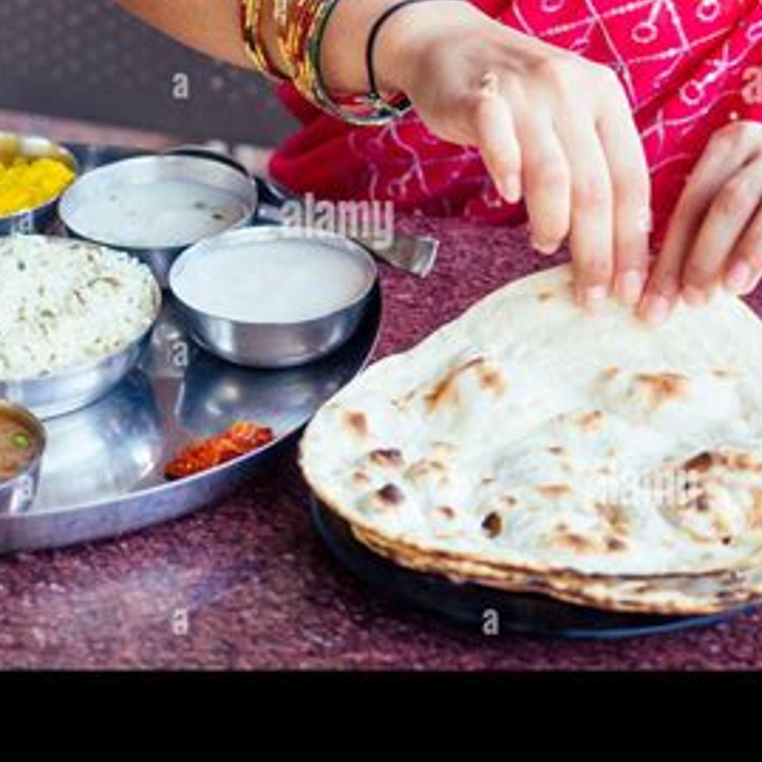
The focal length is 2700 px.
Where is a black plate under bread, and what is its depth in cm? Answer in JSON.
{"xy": [488, 596], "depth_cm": 108.3}
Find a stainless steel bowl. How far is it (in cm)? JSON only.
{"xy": [4, 389], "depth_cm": 119.4}
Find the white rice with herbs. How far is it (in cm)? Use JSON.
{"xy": [18, 310], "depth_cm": 124.2}
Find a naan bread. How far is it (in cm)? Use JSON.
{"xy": [601, 451], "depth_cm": 115.8}
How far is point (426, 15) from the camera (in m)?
1.248
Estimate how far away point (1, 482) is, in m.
1.122
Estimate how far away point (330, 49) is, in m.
1.292
